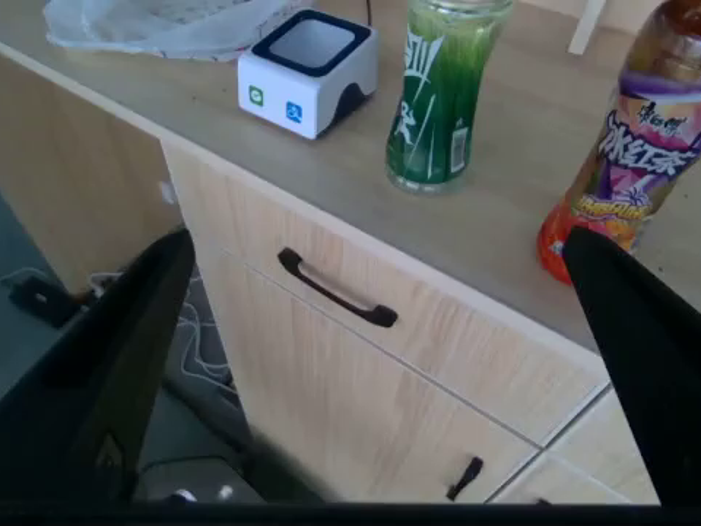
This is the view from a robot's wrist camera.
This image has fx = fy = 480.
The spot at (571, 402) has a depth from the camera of 14 inches.
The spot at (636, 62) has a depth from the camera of 9 inches.
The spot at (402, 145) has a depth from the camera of 15 inches.
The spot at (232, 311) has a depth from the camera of 29 inches.
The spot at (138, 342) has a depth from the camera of 4 inches.
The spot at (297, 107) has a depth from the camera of 17 inches.
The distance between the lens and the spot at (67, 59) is 22 inches.
